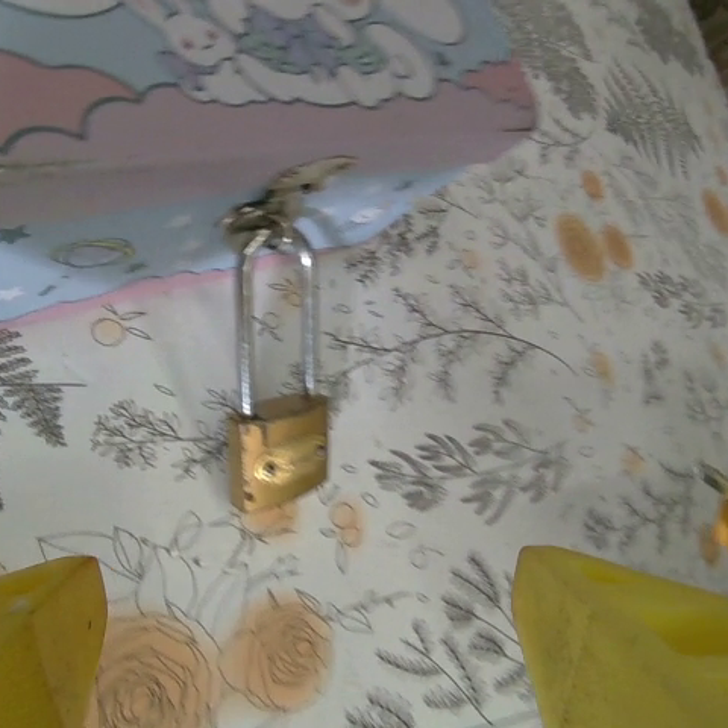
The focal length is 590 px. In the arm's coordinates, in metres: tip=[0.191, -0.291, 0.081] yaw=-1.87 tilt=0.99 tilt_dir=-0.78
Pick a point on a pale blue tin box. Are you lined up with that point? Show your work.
Pale blue tin box: at (111, 153)
Going straight down, the gripper lands at: (156, 590)
Gap right in the picture ≈ -0.040 m
Gap up in the picture ≈ 0.059 m
Picture right, in the arm's axes = (cos(yaw), sin(yaw)) = (cos(-1.87), sin(-1.87)) = (-0.295, -0.956)
Picture up, in the arm's axes = (-sin(yaw), cos(yaw)) = (0.956, -0.295)
Move = gap right * picture right + gap up * picture up = -0.040 * (-0.295, -0.956) + 0.059 * (0.956, -0.295) = (0.068, 0.021) m
New position = tip + move = (0.191, -0.291) + (0.068, 0.021) = (0.259, -0.270) m
Distance to move = sqrt(0.068^2 + 0.021^2) = 0.071 m
Lined up (within 0.02 m)? 0.071 >= 0.02, so no
